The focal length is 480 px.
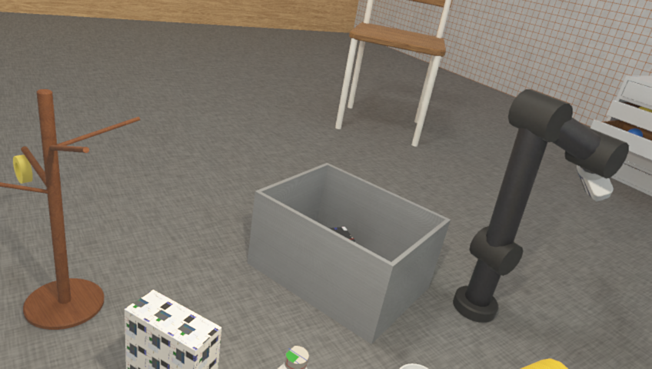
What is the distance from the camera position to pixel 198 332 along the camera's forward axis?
782 mm

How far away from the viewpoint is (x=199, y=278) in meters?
1.209

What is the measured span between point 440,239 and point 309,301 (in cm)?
36.4

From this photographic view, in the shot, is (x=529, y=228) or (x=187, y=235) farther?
(x=529, y=228)

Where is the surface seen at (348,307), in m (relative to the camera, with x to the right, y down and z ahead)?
(0.052, 0.282, 1.115)

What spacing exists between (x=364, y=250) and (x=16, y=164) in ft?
2.502

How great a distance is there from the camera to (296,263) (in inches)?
46.47

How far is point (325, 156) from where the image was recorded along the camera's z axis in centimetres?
203.3

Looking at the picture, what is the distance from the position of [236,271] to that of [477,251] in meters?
0.612

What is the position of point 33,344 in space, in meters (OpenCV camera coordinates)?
(-0.576, 0.315, 0.952)

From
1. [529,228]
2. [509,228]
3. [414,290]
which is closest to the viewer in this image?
[509,228]

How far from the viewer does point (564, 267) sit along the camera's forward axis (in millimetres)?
1542

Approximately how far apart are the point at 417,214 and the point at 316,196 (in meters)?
0.314

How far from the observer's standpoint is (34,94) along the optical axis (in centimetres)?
212.3

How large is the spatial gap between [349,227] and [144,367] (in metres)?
0.732

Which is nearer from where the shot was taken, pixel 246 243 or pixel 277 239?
pixel 277 239

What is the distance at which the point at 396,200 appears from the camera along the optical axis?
1.304 metres

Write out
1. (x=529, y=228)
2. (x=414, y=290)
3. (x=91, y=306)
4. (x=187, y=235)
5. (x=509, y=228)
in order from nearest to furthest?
(x=91, y=306) → (x=509, y=228) → (x=414, y=290) → (x=187, y=235) → (x=529, y=228)

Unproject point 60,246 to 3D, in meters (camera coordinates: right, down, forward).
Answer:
(-0.537, 0.125, 0.978)

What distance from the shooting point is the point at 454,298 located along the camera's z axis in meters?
1.280

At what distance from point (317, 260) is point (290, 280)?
122 mm

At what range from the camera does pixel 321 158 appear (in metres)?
2.005
